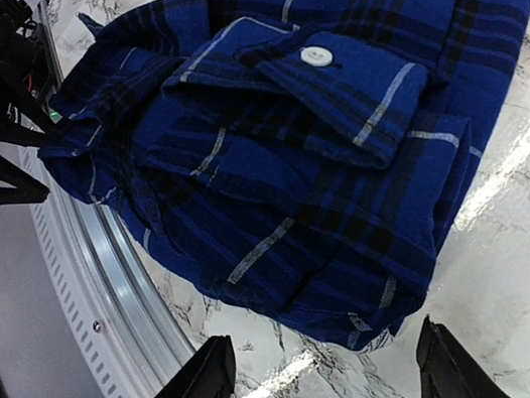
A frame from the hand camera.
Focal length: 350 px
What is the forward (approach-axis) distance from the jaw tips to the blue cloth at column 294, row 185? Roughly is fine. Reply in plain English.
4 cm in the pointing direction.
In the end effector frame, what up/down move lines me up with the blue cloth? Roughly is fine. Reply in plain English.
A correction of 3 cm up.
